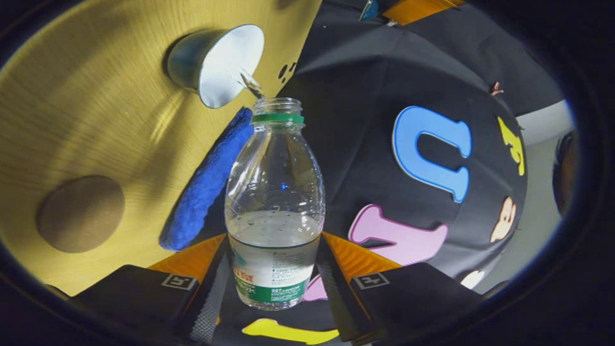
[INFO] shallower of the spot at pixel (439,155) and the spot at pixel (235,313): The spot at pixel (235,313).
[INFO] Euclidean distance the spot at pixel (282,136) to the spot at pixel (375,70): 68.6 centimeters.
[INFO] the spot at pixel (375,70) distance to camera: 62.5 centimeters.
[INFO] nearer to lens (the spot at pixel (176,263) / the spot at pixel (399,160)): The spot at pixel (176,263).
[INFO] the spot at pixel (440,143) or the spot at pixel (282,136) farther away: The spot at pixel (440,143).
